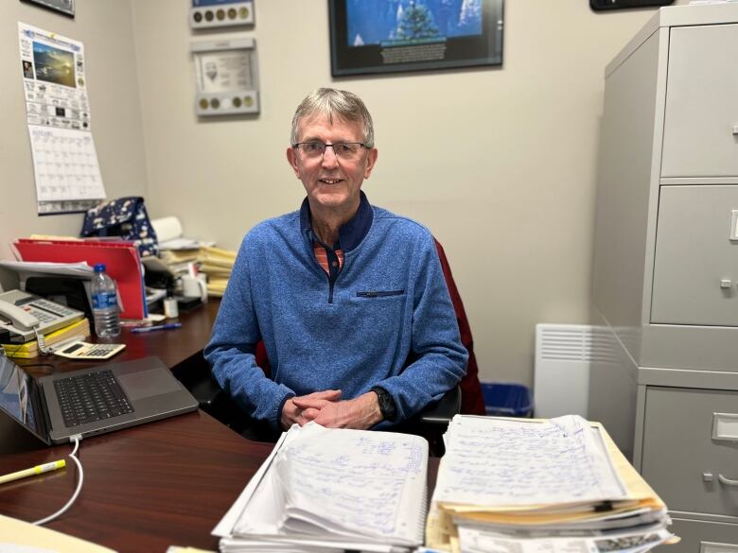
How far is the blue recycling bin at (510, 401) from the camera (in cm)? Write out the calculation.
Opposite edges: (483, 399), (532, 400)
Actual size ≈ 21.4 cm
Size in pixels = √((532 − 483)² + (400 − 399)²) = 49 px
Focal length ≈ 500 px
Depth = focal length × actual size / size in pixels = 500 × 21.4 / 49 = 218.4 cm
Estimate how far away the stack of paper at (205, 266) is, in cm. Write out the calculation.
Opposite edges: (161, 256), (236, 256)
Actual size ≈ 32.6 cm
Size in pixels = 236 − 161 = 75 px
Depth = focal length × actual size / size in pixels = 500 × 32.6 / 75 = 217.3 cm
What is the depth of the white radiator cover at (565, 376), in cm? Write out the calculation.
Opposite edges: (564, 324), (560, 415)
Actual size ≈ 38.4 cm
Size in pixels = √((564 − 560)² + (415 − 324)²) = 91 px
Depth = focal length × actual size / size in pixels = 500 × 38.4 / 91 = 211.0 cm
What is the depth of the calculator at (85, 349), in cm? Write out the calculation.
Opposite edges: (56, 349), (121, 351)
Actual size ≈ 18.9 cm
Size in pixels = √((121 − 56)² + (351 − 349)²) = 65 px
Depth = focal length × actual size / size in pixels = 500 × 18.9 / 65 = 145.4 cm
